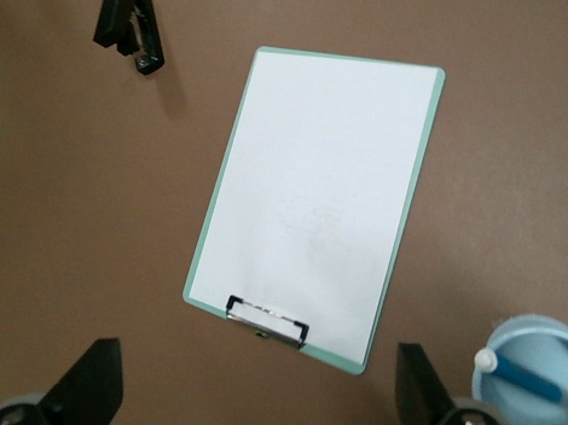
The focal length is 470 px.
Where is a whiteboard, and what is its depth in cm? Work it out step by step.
Position in the image: (300, 236)
Edge pixels: (278, 314), (350, 57)
Size in pixels = sqrt((350 - 278)**2 + (314 - 57)**2) = 267 px
Real size ~ 28.2 cm
Depth = focal length * real size / size in pixels = 470 * 28.2 / 267 = 49.6 cm
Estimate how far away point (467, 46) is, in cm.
45.6
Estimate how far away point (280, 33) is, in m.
0.547
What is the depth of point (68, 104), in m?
0.675
